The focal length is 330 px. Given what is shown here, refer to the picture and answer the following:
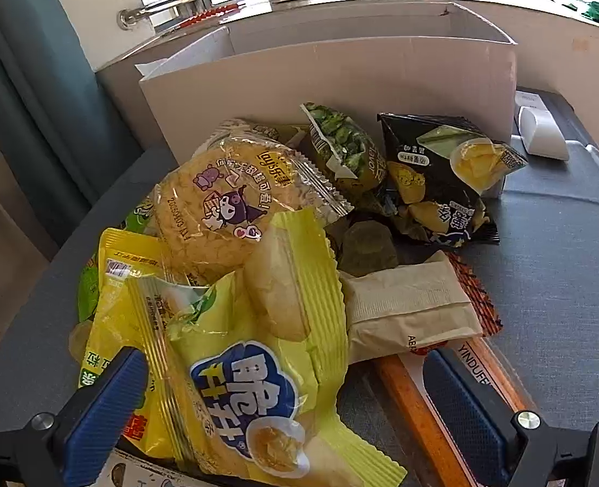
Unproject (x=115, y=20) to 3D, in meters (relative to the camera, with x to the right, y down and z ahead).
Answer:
(-0.469, -0.591, 0.631)

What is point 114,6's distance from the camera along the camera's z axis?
61.5 centimetres

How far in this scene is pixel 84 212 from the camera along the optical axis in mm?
693

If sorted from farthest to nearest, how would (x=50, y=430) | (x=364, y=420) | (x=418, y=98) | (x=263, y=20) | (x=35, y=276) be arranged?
(x=35, y=276), (x=263, y=20), (x=418, y=98), (x=364, y=420), (x=50, y=430)

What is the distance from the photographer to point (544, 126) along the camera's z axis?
0.783ft

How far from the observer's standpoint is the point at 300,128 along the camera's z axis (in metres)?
0.214

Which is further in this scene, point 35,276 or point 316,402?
point 35,276

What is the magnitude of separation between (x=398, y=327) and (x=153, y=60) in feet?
2.073

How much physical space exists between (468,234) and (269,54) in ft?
0.563

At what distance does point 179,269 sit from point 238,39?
35.8cm

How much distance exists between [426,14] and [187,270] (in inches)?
14.29

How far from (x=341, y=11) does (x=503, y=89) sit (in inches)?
9.72

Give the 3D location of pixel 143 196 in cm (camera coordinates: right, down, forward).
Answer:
(-16.9, -5.2, 33.4)

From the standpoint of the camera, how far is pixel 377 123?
0.723ft

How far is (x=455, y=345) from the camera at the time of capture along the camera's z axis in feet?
0.477

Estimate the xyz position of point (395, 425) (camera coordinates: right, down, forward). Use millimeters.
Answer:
(46, 85, 136)

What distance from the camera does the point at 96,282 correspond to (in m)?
0.220

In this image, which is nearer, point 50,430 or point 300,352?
point 50,430

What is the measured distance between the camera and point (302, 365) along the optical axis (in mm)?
89

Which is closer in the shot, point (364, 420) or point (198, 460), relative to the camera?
point (198, 460)

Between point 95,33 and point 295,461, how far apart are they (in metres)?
0.915

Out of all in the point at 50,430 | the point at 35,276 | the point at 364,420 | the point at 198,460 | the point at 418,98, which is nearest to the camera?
the point at 50,430

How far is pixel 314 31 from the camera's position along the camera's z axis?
1.145 feet
